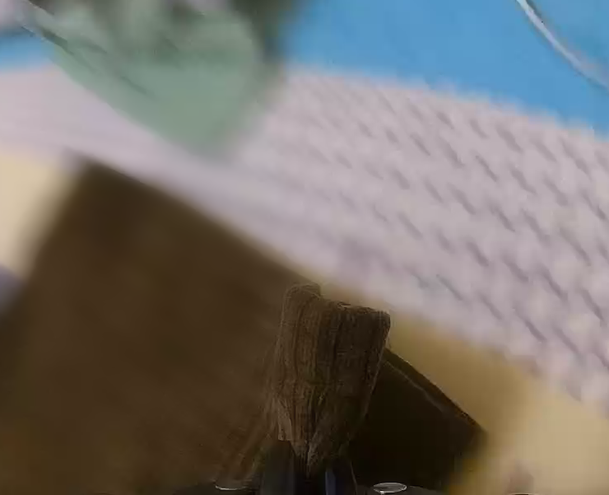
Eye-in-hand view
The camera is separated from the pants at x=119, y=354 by 25.7cm.
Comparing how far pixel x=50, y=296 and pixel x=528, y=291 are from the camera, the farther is pixel x=50, y=296.
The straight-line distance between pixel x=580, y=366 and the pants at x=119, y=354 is 18.5cm.
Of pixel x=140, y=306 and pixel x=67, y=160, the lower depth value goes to pixel x=140, y=306.
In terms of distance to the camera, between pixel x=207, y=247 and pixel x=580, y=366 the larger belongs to pixel x=207, y=247.
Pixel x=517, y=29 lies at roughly 25.0cm from the camera.
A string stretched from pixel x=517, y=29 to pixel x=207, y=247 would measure 16.7cm.
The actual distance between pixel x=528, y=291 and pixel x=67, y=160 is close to 31.4cm.
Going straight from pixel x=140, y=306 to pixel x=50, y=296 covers 6.2cm.
